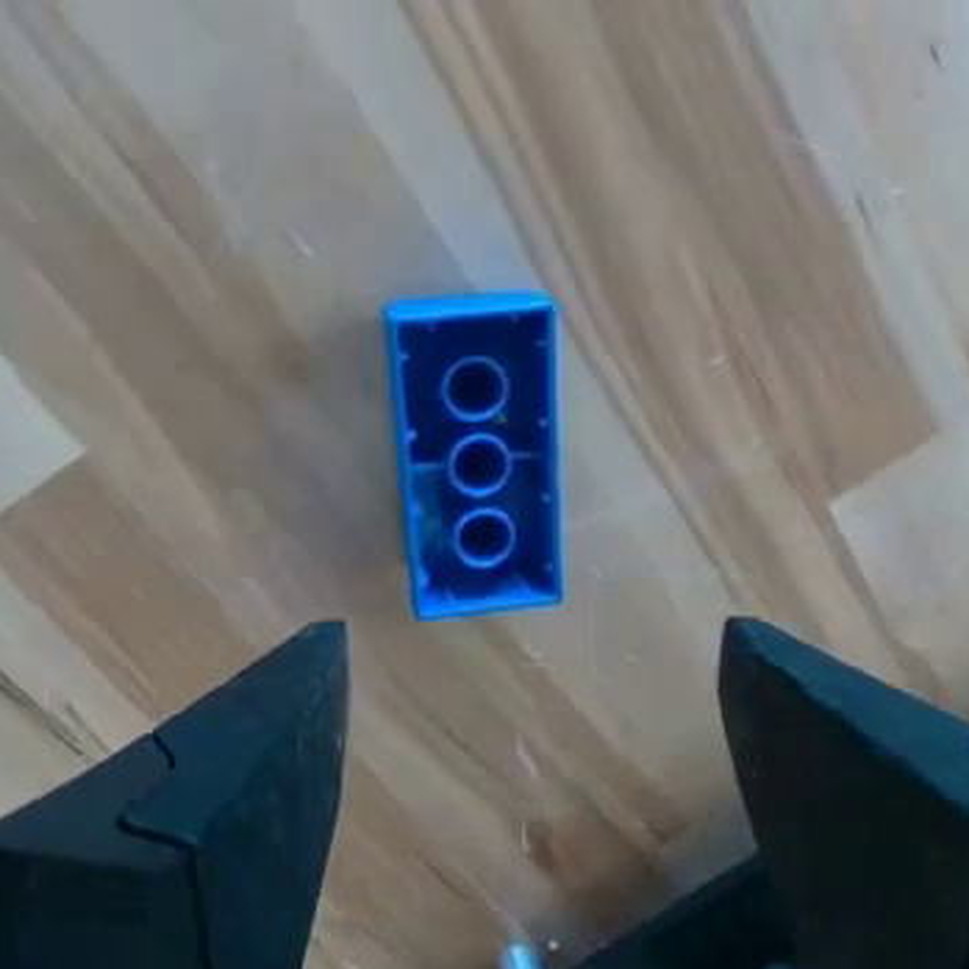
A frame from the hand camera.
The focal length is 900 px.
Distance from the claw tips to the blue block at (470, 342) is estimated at nine centimetres.
